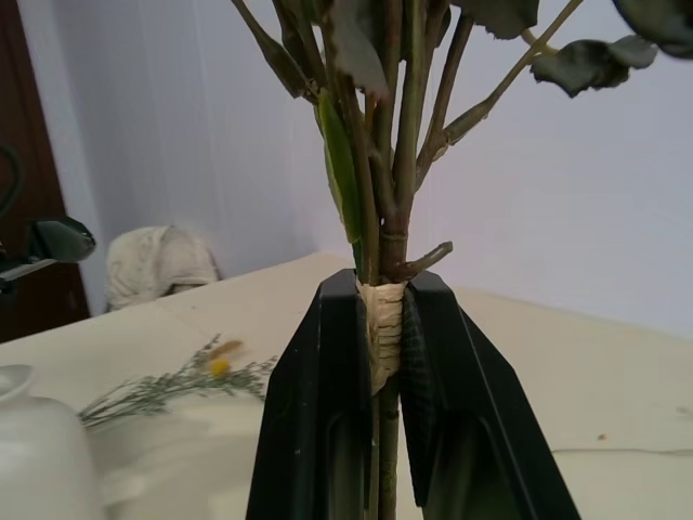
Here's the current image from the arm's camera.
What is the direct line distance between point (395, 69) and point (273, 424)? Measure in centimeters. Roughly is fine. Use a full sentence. The distance of point (395, 69) from point (273, 424) is about 6 cm.
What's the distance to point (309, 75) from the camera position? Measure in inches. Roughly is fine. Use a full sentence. Measured from the camera, point (309, 75) is 3 in away.
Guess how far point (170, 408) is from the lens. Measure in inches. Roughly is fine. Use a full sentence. The camera sees point (170, 408) at a depth of 17 in.
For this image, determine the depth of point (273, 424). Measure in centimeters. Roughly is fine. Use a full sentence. Looking through the camera, point (273, 424) is about 6 cm away.
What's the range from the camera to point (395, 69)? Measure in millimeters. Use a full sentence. Point (395, 69) has a depth from the camera of 73 mm.
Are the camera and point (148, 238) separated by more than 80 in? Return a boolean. false
